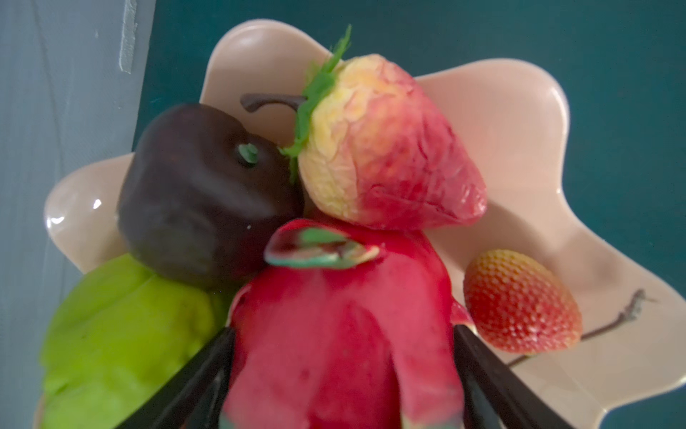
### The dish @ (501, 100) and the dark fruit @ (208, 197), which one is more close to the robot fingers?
The dark fruit

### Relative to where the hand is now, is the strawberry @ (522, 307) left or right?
Right

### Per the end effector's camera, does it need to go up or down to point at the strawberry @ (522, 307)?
Up

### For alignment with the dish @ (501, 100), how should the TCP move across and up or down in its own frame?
Right 5.9 cm, up 8.2 cm

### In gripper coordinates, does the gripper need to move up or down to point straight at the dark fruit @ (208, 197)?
Up

